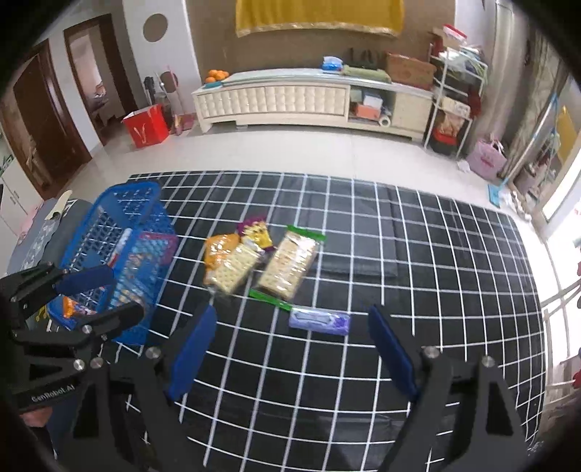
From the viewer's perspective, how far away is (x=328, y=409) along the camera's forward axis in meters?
0.22

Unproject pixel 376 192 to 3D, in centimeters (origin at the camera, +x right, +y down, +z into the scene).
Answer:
(17.1, -10.9, 41.7)

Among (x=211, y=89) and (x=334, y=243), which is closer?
(x=334, y=243)

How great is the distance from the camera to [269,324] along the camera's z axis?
28.6 centimetres

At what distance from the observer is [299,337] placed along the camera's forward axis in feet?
0.90

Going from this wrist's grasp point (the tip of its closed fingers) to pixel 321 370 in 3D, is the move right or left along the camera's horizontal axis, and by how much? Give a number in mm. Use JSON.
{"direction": "right", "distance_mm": 37}

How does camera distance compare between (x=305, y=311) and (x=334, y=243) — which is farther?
(x=334, y=243)

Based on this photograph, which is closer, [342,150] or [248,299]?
[248,299]

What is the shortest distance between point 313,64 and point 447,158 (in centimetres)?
118.2

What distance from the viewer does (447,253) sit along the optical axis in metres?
0.33

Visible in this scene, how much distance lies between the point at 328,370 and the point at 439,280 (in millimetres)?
225

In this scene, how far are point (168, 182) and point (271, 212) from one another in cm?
30.5

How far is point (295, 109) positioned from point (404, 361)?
1561 millimetres

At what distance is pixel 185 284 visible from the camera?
1.066 feet

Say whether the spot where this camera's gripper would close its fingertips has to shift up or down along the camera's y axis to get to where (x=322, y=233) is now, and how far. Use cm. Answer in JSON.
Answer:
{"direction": "up", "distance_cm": 5.9}

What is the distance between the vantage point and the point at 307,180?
44.3 centimetres

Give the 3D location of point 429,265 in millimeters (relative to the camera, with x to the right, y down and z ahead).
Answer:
(227, 31, 318)

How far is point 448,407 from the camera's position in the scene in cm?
19.9

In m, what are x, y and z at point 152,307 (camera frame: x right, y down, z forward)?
(-0.219, 0.096, 0.292)

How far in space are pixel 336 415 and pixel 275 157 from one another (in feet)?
4.12

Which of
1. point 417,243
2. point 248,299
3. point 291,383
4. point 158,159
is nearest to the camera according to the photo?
point 291,383

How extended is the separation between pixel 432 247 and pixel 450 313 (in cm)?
12.3

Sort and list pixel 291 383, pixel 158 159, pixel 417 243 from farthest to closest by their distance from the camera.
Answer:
pixel 158 159 → pixel 417 243 → pixel 291 383

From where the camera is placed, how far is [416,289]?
0.978 feet

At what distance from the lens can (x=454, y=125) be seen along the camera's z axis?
1.03 meters

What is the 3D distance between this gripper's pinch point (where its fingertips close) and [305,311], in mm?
153

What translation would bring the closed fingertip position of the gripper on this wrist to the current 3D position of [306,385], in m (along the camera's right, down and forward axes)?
(0.017, 0.135, 0.108)
